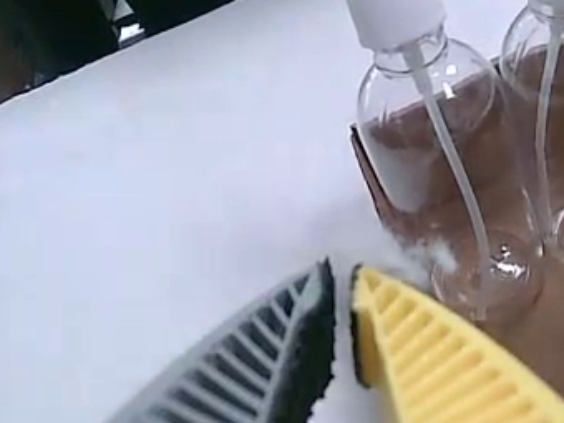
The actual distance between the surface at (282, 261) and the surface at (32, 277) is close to 120 millimeters.
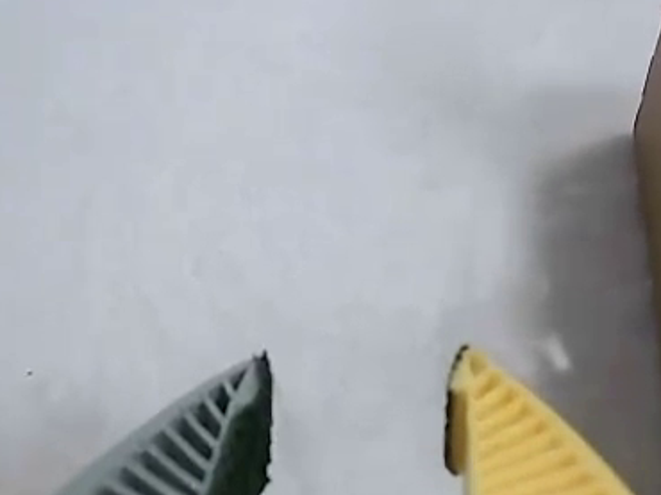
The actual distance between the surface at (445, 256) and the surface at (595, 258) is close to 44 millimeters.
